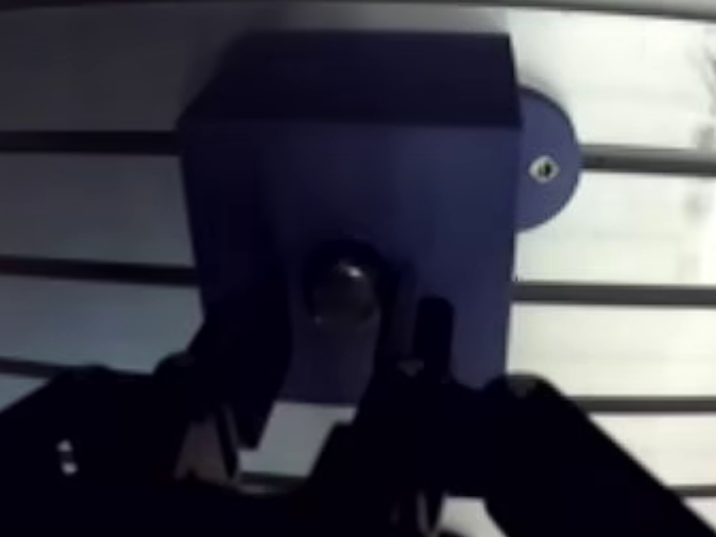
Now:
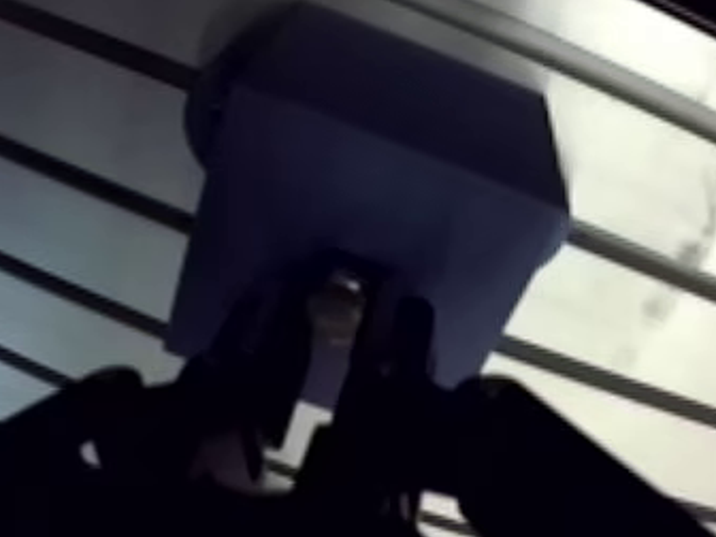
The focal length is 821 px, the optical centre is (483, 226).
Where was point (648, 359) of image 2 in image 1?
[711, 260]
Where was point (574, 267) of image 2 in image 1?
[601, 192]
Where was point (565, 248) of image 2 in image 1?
[584, 175]
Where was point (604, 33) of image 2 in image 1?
out of view
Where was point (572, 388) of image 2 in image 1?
[651, 316]
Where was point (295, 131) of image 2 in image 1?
[247, 134]
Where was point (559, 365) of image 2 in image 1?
[629, 296]
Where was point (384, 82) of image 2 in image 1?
[331, 68]
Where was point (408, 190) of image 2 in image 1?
[369, 152]
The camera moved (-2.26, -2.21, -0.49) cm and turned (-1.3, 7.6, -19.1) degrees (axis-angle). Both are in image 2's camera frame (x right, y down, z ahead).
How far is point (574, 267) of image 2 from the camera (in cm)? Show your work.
Same point in image 1: (601, 192)
Lens distortion: small
Without the rotation = (601, 192) rotated by (1.3, -7.6, 19.1) degrees = (501, 196)
Shift in x = 501 - 574 = -73 px
Pixels from centre = 501 - 483 = 18 px
Depth = (focal length × move right - pixels from centre × move ahead) / shift = (821 × (-2.26) - 18 × (-0.49)) / (-73) = (-1855.46 - (-8.82)) / (-73) = -1846.64 / (-73) = 25.3 cm
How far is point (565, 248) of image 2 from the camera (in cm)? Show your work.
Same point in image 1: (584, 175)
Lens distortion: small
Without the rotation = (584, 175) rotated by (1.3, -7.6, 19.1) degrees = (491, 175)
Shift in x = 491 - 565 = -74 px
Pixels from centre = 491 - 483 = 8 px
Depth = (focal length × move right - pixels from centre × move ahead) / shift = (821 × (-2.26) - 8 × (-0.49)) / (-74) = (-1855.46 - (-3.92)) / (-74) = -1851.54 / (-74) = 25.0 cm
